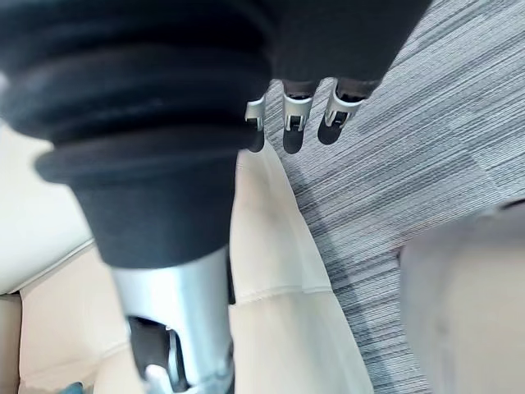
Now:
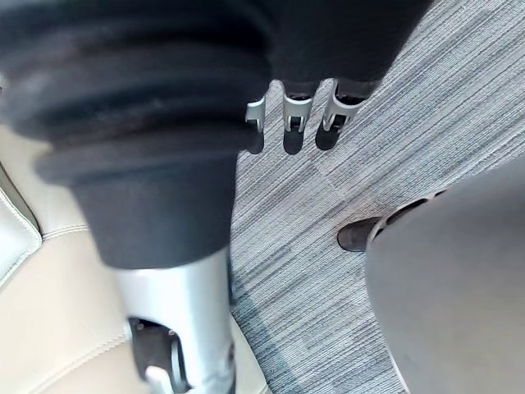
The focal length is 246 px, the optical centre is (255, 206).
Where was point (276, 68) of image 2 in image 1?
on the gripper
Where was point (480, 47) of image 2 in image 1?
out of view
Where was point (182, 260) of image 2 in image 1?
on the gripper
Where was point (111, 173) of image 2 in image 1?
on the gripper
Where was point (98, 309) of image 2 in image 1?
[247, 236]
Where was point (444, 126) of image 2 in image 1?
out of view
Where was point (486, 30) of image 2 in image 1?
out of view
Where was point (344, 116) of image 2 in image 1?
on the gripper
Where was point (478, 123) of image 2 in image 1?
out of view
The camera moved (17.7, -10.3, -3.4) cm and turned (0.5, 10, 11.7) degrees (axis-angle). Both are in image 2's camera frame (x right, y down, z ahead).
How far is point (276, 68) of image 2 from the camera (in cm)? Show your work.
Same point in image 1: it moves with the camera, so can't triangulate
Estimated depth ≈ 6.6 cm
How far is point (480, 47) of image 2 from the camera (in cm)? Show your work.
Same point in image 1: out of view, so can't triangulate
Estimated depth ≈ 52.3 cm
